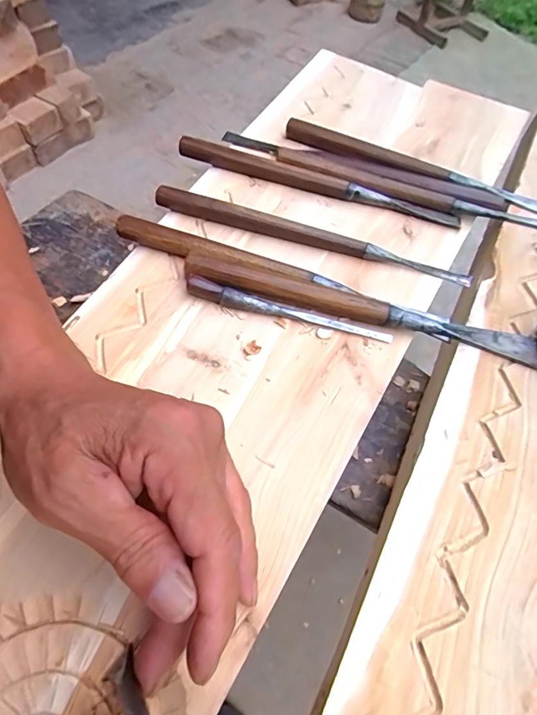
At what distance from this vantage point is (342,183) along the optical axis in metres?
0.382

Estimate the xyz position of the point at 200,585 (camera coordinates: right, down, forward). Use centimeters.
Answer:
(-2.5, 8.3, 16.2)

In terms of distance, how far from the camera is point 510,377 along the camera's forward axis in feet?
0.967

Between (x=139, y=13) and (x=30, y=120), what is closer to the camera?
(x=30, y=120)

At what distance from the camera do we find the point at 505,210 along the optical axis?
0.391 meters

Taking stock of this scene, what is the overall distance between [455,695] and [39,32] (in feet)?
5.520

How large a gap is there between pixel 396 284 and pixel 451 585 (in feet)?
0.721

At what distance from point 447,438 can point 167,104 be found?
163.6 cm

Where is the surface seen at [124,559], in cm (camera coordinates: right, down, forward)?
(-5.4, 7.5, 16.5)

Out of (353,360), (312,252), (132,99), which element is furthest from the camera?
(132,99)

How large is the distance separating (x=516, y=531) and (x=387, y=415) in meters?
0.126

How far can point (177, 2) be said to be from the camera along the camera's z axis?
194.7 cm

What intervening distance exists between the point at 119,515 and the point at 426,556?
0.158m

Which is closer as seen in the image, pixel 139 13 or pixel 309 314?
pixel 309 314

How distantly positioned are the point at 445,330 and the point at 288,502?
16.0cm

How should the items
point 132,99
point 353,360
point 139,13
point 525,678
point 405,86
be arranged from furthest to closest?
1. point 139,13
2. point 132,99
3. point 405,86
4. point 353,360
5. point 525,678

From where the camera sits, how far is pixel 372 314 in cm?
30.5

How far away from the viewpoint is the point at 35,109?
4.106ft

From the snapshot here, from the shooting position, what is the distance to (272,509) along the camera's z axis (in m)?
0.241

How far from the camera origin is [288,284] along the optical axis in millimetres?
310

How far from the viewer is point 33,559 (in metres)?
0.217

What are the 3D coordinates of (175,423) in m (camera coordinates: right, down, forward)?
(-0.037, 0.026, 0.175)

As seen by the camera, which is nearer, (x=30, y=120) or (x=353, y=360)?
(x=353, y=360)
